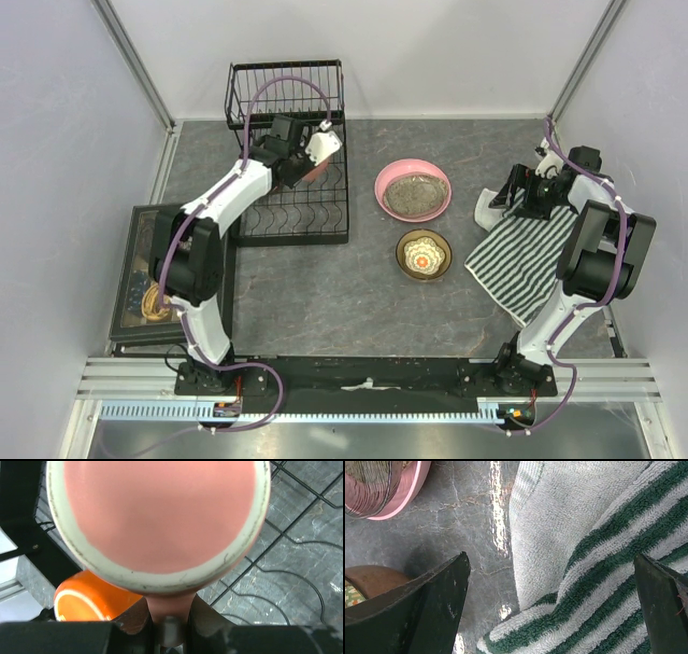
How far into the scene is the brown bowl at x=355, y=583, counting from the camera?
Answer:
About 249mm.
How far is the striped cloth at x=677, y=529 from my fingertips?
Answer:
About 64mm straight-line.
Is the brown bowl at x=355, y=583 positioned to the left or right of the gripper in this frame?
Answer:
Left!
